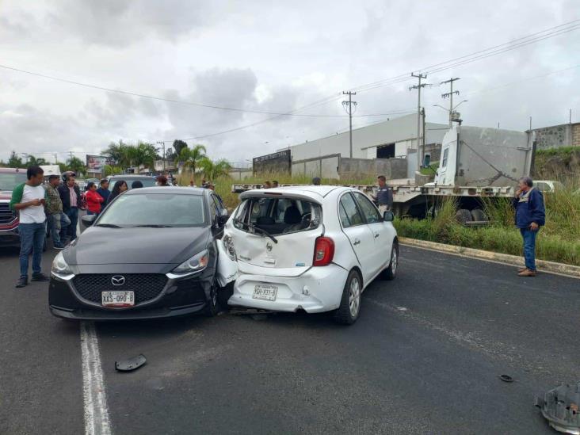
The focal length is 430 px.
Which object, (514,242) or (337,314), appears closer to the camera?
(337,314)

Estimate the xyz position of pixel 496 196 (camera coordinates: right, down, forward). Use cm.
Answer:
(478, -50, 993)

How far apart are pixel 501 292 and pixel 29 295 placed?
6709 millimetres

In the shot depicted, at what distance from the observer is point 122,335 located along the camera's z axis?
14.7 ft

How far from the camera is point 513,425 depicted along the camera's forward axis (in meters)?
2.94

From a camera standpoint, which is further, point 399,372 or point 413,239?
point 413,239

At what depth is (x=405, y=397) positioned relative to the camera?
3.31 metres

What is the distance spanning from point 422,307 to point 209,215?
3.10 metres

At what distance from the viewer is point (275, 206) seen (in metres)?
5.66

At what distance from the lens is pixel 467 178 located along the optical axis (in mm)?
11773

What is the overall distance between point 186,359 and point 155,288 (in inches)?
32.3

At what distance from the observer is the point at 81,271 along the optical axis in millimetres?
4344

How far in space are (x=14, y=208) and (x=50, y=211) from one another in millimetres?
2847

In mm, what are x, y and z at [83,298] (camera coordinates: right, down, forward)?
(-2082, 815, 4328)

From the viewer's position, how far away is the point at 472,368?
382 cm

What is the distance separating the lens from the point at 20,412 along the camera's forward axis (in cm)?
308

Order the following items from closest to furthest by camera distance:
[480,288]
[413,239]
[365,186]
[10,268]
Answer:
[480,288] < [10,268] < [413,239] < [365,186]

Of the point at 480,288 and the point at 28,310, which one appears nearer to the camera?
the point at 28,310

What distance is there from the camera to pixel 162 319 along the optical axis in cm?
446

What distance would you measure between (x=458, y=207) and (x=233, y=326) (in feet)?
26.4

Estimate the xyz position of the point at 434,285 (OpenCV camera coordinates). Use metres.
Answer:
(2.24, 1.05, 6.64)

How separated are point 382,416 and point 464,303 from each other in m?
3.16

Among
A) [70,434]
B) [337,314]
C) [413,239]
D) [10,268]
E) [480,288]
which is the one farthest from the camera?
[413,239]
